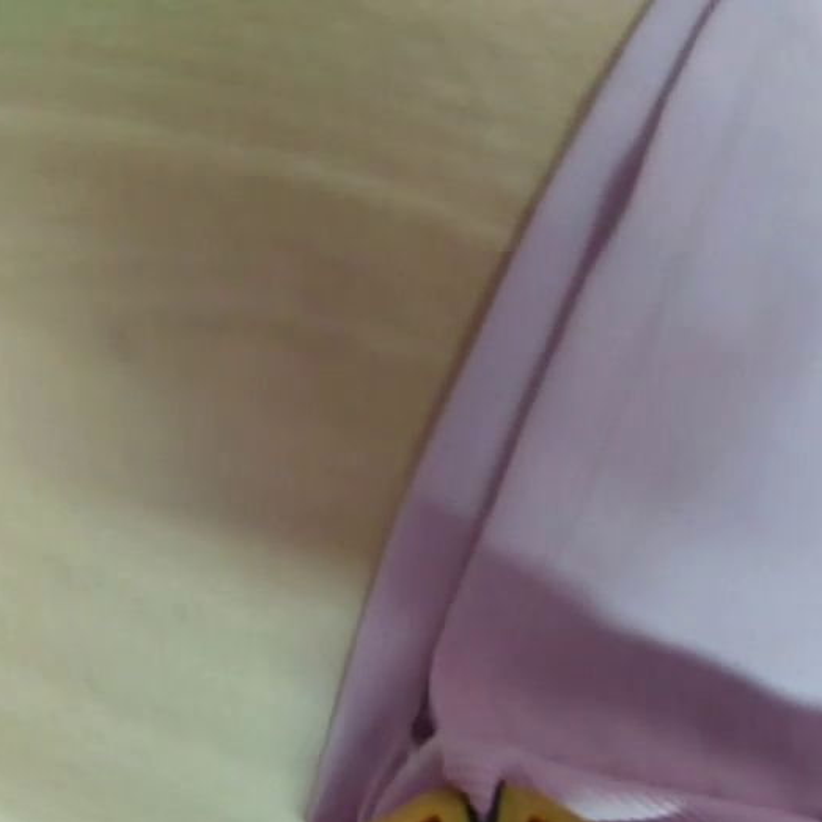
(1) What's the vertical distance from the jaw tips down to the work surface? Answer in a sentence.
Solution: The tips are 4.7 centimetres up.
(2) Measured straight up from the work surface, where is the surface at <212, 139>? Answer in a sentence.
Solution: Its height is 0.0 centimetres.
